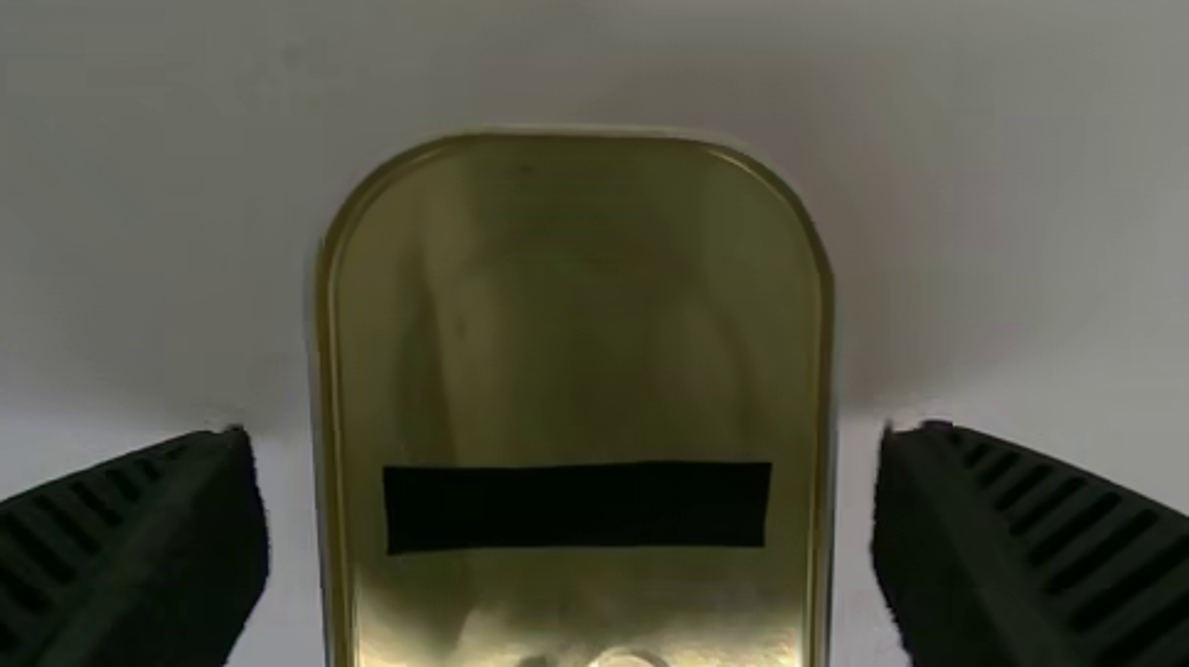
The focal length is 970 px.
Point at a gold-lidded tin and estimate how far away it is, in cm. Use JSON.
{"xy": [577, 340], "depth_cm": 10.5}
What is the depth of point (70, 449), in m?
0.150
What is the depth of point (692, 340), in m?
0.105
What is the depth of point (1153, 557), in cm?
8.6
